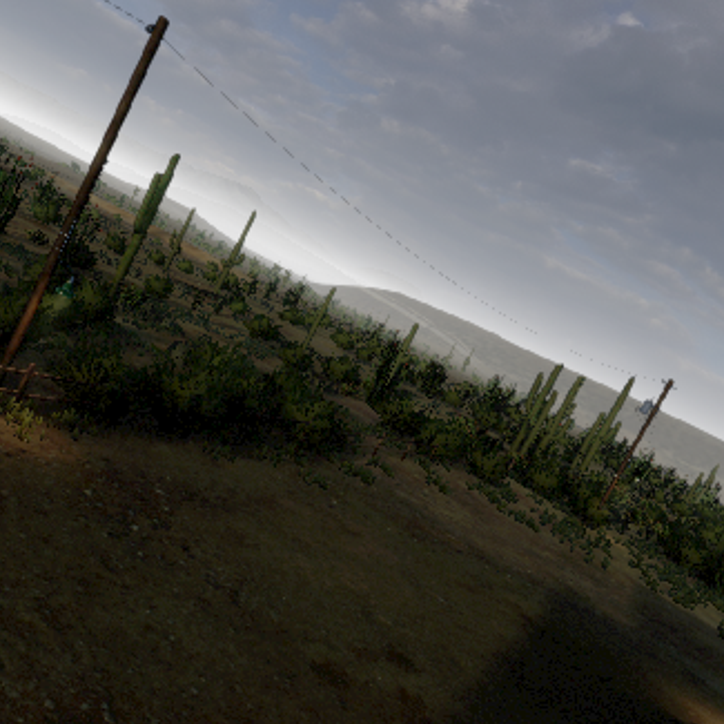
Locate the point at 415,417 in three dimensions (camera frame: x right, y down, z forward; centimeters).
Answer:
(210, 241, 3292)

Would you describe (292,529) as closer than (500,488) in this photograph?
Yes

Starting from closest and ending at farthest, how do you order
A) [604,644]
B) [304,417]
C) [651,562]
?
1. [604,644]
2. [304,417]
3. [651,562]

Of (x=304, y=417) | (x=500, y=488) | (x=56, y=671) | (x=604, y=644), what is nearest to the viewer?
(x=56, y=671)

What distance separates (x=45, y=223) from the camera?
59.3m

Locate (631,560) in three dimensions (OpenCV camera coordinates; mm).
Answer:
(11010, 8297, 33708)

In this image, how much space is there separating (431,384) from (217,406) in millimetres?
58346

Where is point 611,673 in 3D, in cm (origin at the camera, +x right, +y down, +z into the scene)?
(484, 627, 1620)

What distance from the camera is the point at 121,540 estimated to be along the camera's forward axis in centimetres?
996

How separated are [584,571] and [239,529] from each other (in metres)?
17.7

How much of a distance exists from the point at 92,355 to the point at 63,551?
255 inches

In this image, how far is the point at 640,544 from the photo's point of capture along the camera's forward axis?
38.5 metres

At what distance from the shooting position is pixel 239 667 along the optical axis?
8615 mm

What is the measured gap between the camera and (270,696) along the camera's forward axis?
27.8 feet

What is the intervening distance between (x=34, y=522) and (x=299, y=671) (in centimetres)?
395

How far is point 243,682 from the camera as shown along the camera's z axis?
8.38m

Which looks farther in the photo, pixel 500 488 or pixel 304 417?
pixel 500 488

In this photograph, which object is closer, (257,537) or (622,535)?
(257,537)

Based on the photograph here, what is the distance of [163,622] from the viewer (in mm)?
8556

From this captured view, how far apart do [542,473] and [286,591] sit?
90.7 feet

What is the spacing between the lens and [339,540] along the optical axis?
589 inches

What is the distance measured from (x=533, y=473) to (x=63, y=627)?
32.2m

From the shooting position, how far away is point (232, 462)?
54.1ft
